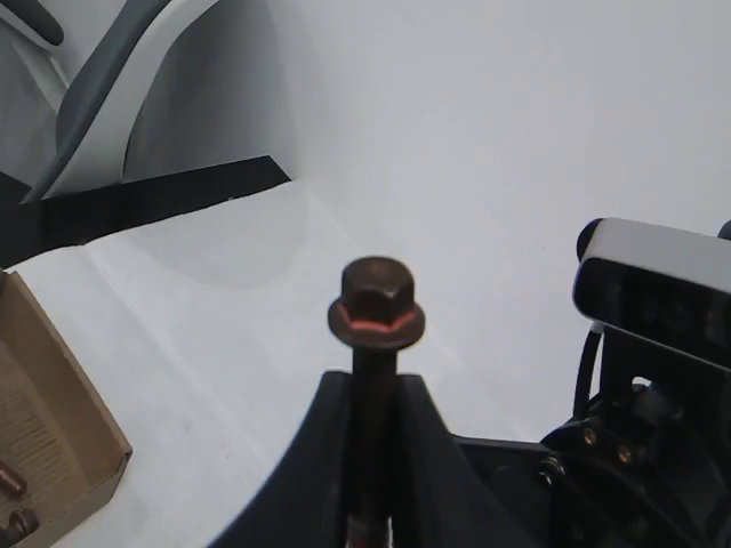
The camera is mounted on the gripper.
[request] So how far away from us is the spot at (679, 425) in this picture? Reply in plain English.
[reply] 18.4 centimetres or so.
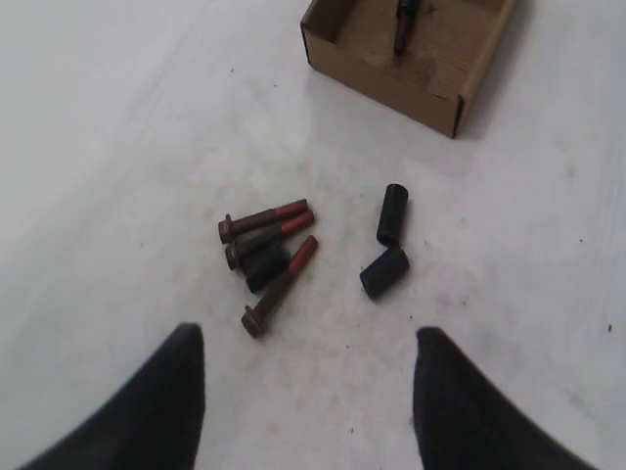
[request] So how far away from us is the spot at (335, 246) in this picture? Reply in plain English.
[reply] 33.7 centimetres or so.
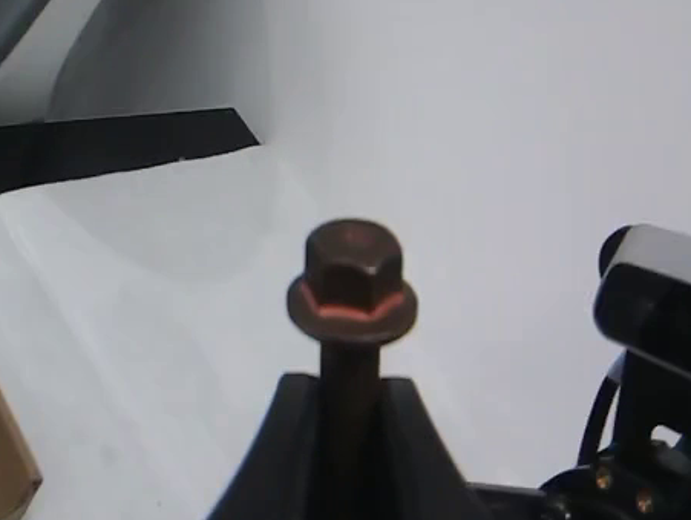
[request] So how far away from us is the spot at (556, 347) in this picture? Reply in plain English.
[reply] 52.2 centimetres or so.
